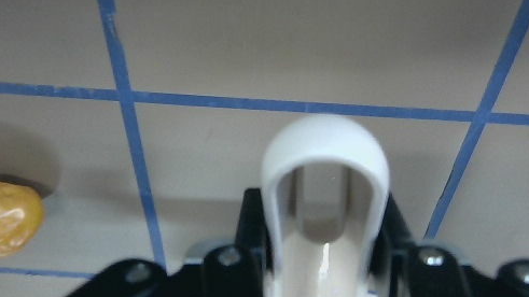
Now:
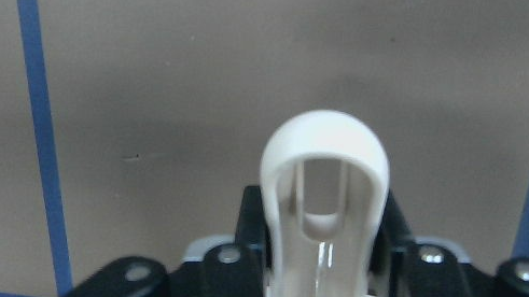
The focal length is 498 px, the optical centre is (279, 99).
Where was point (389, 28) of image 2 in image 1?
out of view
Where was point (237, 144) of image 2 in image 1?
out of view
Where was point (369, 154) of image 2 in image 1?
moved
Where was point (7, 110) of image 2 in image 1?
out of view
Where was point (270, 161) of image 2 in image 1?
moved
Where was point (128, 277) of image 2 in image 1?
on the gripper
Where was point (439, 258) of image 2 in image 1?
on the gripper
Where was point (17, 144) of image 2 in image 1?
out of view
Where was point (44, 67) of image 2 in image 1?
out of view
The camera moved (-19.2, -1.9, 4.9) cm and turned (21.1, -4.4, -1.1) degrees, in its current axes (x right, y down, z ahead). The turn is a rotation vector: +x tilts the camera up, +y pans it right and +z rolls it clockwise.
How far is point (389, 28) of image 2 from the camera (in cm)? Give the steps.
In image 1: out of view, so can't triangulate
Depth by eye ~ 22.1 cm
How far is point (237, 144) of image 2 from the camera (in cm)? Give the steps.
In image 1: out of view, so can't triangulate
Depth by eye ~ 24.6 cm
